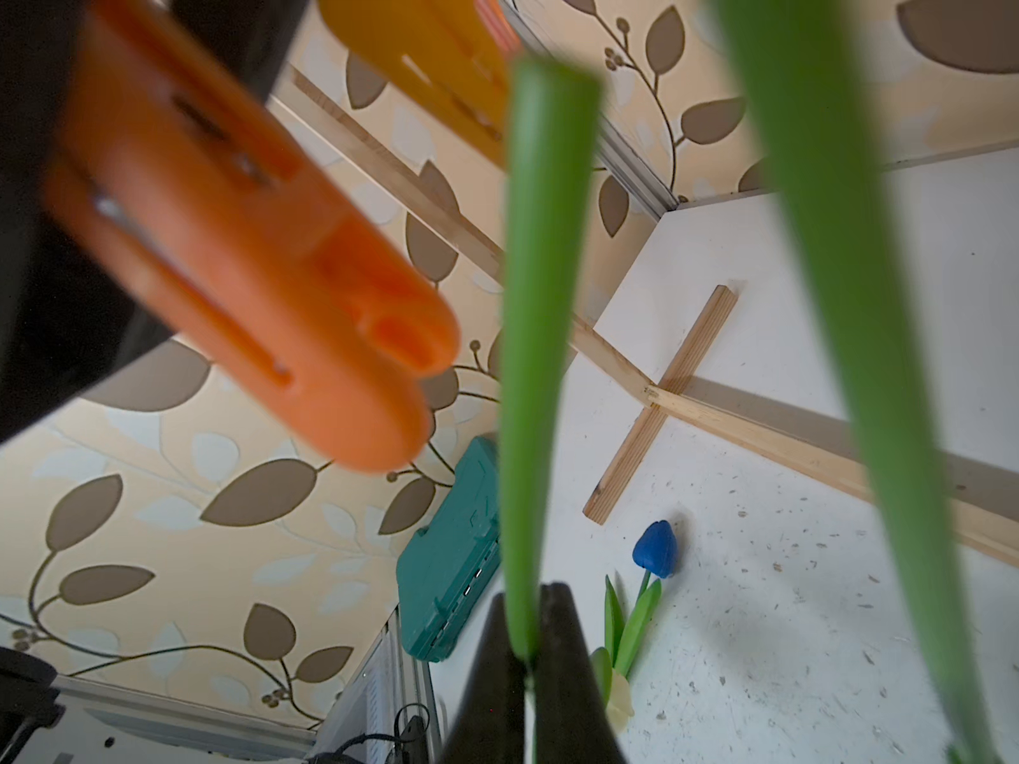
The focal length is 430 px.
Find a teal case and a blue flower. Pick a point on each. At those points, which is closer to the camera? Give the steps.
Teal case: pixel (448, 563), depth ≈ 56.4 cm
Blue flower: pixel (656, 547), depth ≈ 35.0 cm
Compare the depths: 35.0 < 56.4
Closer: blue flower
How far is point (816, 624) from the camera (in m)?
0.265
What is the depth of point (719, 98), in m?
0.459
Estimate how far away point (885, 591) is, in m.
0.247
